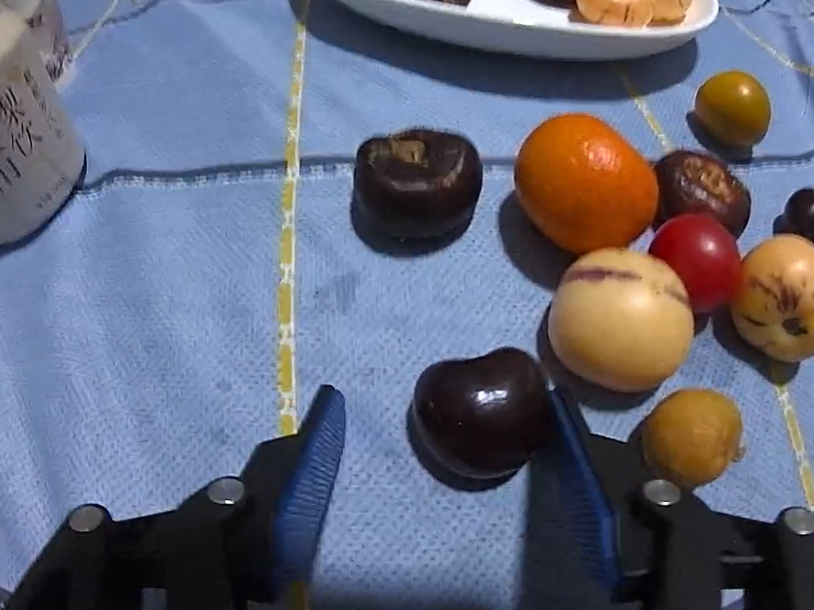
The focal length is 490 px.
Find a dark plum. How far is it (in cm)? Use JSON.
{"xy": [481, 413], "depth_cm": 10.5}
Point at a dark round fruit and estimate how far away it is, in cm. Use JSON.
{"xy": [417, 182], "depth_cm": 14.0}
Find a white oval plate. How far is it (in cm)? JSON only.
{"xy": [506, 25], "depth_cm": 17.6}
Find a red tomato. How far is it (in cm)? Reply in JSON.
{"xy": [697, 260], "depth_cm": 12.9}
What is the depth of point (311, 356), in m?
0.13
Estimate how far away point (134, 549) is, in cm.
6.2
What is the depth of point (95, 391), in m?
0.12
